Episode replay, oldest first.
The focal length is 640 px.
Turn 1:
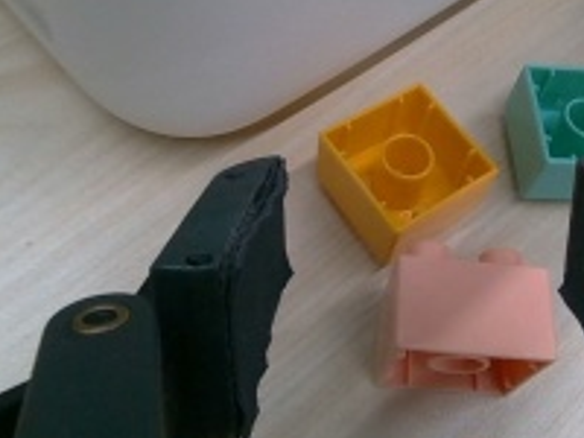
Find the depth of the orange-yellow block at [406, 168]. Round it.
15 centimeters.
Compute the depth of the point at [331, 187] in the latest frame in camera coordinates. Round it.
16 centimeters.
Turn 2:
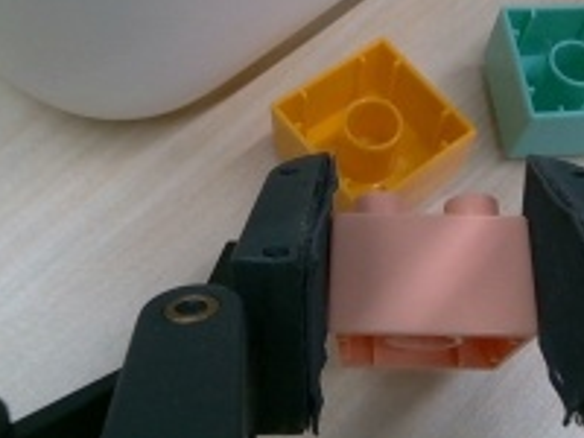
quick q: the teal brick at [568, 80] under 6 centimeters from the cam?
No.
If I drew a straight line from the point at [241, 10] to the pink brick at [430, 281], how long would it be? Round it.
8 centimeters.
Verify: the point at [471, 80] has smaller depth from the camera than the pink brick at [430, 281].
No.
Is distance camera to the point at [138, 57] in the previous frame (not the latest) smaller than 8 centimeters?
No.
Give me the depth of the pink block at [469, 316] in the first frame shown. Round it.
12 centimeters.
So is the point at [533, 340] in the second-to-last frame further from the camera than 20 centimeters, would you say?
No.
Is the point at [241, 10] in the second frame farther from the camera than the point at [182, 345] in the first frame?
Yes.
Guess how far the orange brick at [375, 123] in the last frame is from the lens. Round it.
14 centimeters.
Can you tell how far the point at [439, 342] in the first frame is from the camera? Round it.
12 centimeters.
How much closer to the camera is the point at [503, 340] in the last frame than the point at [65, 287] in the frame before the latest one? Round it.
7 centimeters.
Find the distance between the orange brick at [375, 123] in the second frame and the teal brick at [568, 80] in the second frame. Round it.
5 centimeters.
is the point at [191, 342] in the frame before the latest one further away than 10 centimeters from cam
No.
